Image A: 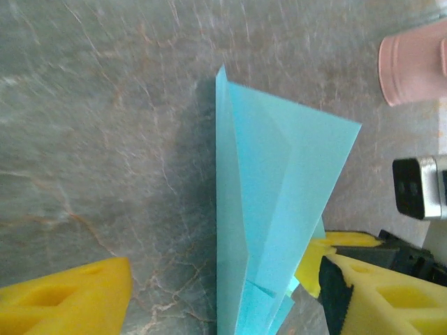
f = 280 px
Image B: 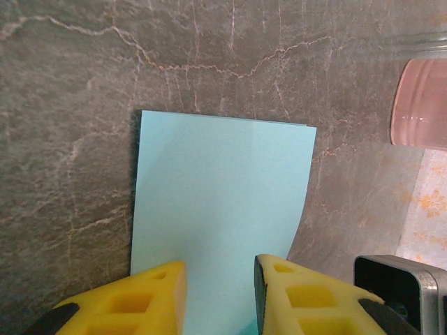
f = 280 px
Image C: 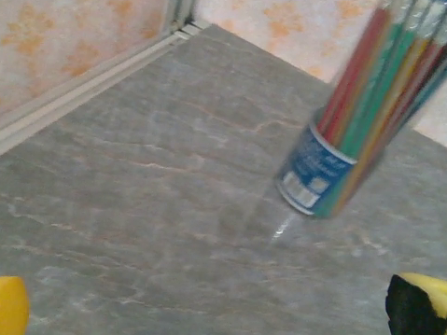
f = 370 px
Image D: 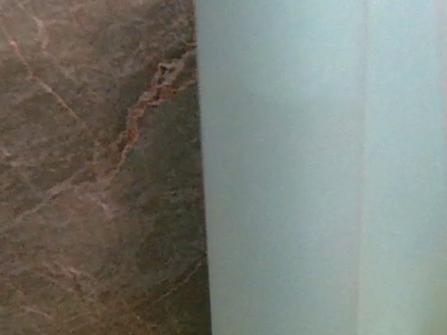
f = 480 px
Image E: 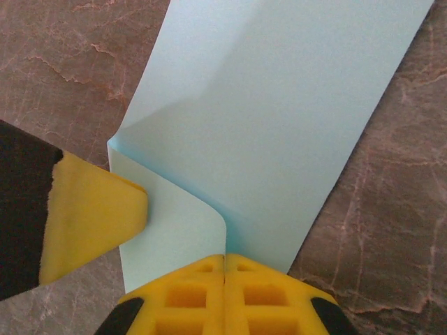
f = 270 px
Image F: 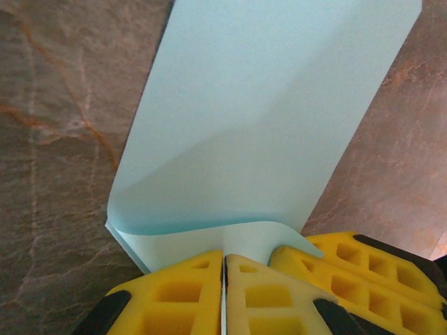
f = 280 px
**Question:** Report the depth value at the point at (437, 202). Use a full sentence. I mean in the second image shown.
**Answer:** Measured from the camera, the point at (437, 202) is 22.0 inches away.

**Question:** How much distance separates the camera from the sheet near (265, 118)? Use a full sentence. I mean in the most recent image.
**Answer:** Looking through the camera, the sheet near (265, 118) is about 3.6 inches away.

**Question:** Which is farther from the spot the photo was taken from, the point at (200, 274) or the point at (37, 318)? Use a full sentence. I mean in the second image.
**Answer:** Measured from the camera, the farther of the point at (200, 274) and the point at (37, 318) is the point at (200, 274).

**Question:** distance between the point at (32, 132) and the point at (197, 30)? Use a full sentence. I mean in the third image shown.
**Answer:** The segment joining the point at (32, 132) and the point at (197, 30) has a length of 12.2 inches.

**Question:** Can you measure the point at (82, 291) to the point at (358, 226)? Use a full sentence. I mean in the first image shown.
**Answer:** The vector from the point at (82, 291) to the point at (358, 226) has a length of 12.0 inches.

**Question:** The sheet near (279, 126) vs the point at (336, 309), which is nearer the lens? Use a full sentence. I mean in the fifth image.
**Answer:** Of the sheet near (279, 126) and the point at (336, 309), the one in front from the camera's view is the point at (336, 309).

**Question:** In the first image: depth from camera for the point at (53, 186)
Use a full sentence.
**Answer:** The point at (53, 186) has a depth from the camera of 4.2 inches.

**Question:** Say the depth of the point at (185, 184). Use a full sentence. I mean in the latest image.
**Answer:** The range from the camera to the point at (185, 184) is 3.2 inches.

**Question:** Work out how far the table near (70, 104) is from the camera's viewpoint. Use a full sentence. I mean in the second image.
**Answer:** The z-distance from the camera to the table near (70, 104) is 2.3 inches.

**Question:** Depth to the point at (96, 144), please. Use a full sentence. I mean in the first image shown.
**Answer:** Along the camera's viewing axis, the point at (96, 144) is 4.6 inches out.

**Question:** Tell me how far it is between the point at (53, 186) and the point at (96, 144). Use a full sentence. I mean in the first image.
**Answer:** The direct distance between the point at (53, 186) and the point at (96, 144) works out to 0.9 inches.

